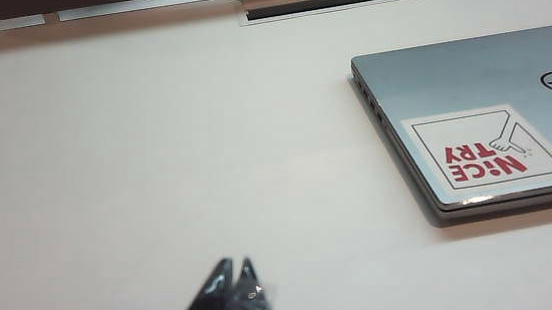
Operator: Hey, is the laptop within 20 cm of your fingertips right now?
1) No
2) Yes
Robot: 1) No
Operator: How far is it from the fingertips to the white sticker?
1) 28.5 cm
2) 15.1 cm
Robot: 1) 28.5 cm
